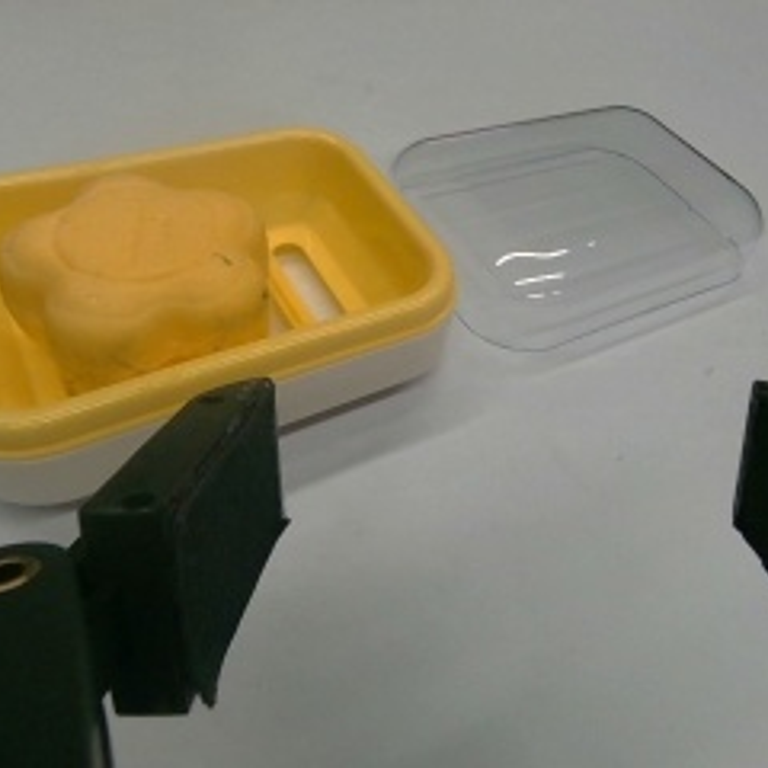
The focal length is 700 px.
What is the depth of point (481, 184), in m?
0.283
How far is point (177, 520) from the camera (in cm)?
6.5
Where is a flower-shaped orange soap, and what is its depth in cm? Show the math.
Location: (132, 270)
Edges: (9, 309), (264, 233)
Span in pixels = sqrt((264 - 9)^2 + (309 - 233)^2) = 266 px
True span ≈ 6.2 cm
Depth = focal length * true span / span in pixels = 700 * 6.2 / 266 = 16.3 cm
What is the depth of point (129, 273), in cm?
15.8
